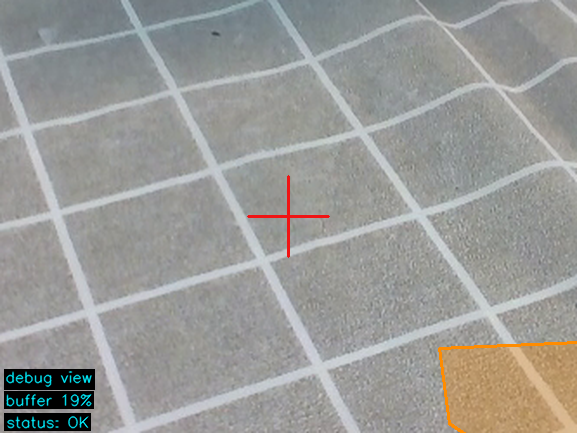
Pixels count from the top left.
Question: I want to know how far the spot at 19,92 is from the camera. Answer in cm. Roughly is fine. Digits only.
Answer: 33

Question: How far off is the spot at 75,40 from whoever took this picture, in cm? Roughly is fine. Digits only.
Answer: 35

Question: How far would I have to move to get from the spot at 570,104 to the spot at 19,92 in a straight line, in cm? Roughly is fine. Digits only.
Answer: 17

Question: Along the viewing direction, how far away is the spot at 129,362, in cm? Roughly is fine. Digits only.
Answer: 26

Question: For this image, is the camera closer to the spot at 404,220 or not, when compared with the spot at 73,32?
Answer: Yes.

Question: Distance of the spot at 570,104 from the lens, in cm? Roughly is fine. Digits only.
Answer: 33

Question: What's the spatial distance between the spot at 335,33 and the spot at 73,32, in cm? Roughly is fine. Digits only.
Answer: 9

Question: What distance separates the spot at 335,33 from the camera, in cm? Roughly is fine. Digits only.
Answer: 36

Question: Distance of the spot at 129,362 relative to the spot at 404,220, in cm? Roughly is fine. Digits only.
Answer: 9

